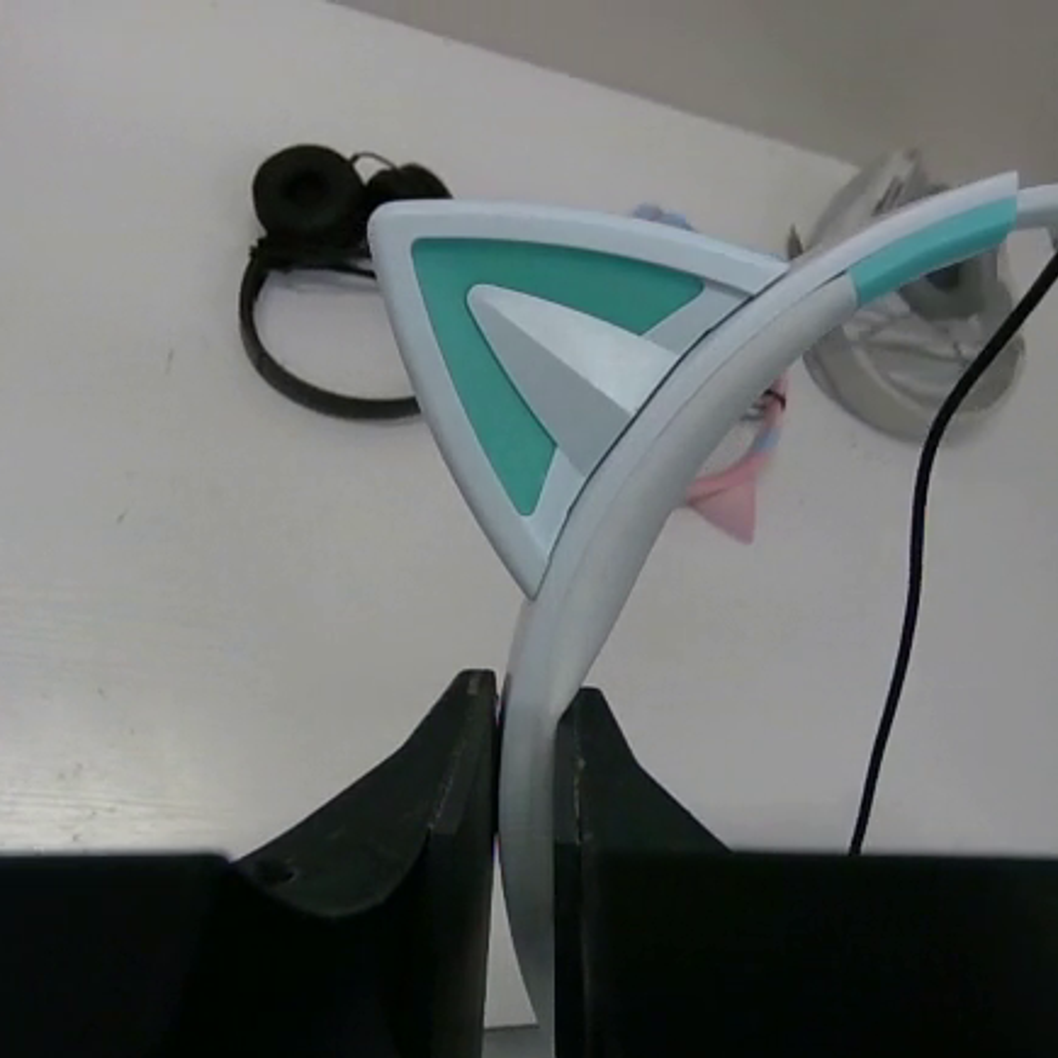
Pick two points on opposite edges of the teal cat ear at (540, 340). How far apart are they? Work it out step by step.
Physical span ~ 4.2 cm
Opposite edges: (378, 217), (633, 412)
Apparent span = sqrt((633 - 378)**2 + (412 - 217)**2) = 321 px
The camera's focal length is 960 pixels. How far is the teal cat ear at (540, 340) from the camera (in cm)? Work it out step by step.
Depth = focal length * physical span / apparent span = 960 * 4.2 / 321 = 12.6 cm
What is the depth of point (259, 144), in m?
0.631
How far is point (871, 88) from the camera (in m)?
0.781
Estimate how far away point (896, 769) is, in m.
0.666
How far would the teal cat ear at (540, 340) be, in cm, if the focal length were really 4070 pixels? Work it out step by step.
Depth = focal length * physical span / apparent span = 4070 * 4.2 / 321 = 53.3 cm
